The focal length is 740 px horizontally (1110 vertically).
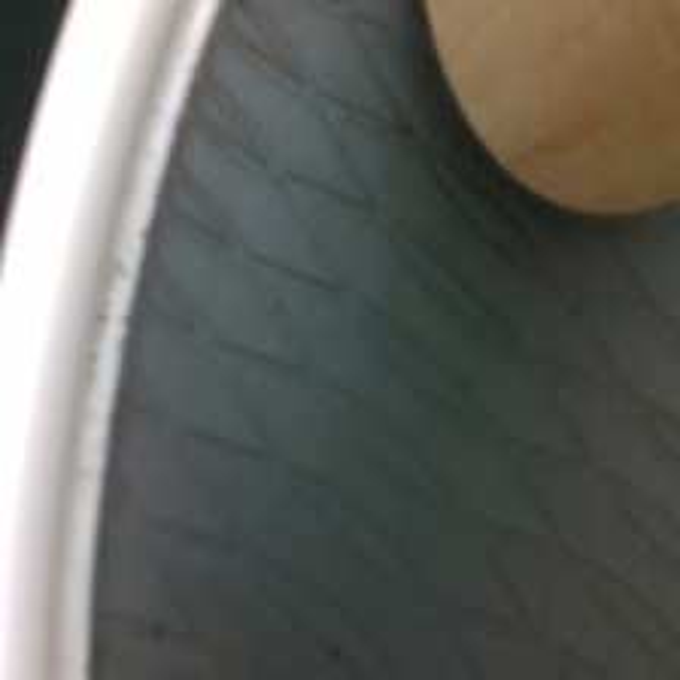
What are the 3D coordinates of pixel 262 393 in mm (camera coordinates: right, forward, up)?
(-14, 114, -5)

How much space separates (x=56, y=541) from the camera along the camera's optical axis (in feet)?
0.341

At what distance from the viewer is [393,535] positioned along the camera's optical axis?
0.117 metres

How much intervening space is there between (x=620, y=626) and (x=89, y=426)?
0.281ft

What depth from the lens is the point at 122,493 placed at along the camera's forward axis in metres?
0.110

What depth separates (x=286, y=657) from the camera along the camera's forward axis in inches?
4.47

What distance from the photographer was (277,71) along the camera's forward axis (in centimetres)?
11.6

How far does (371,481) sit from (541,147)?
0.140ft

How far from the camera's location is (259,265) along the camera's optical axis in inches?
4.51

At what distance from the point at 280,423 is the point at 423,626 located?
0.102 ft

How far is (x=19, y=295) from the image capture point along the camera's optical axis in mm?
101

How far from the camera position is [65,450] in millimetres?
104

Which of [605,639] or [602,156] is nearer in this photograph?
[602,156]

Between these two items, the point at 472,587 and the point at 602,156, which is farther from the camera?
the point at 472,587

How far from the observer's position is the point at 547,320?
0.400 ft

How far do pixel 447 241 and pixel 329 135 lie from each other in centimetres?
2.2

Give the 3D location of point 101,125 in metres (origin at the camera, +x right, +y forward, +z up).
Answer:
(-0.035, 0.104, 0.020)

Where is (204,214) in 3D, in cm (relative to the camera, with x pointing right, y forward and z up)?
(-2.2, 11.3, 1.3)

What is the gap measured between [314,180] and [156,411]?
1.32 inches

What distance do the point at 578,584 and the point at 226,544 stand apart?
0.057m

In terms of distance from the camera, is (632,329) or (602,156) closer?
(602,156)
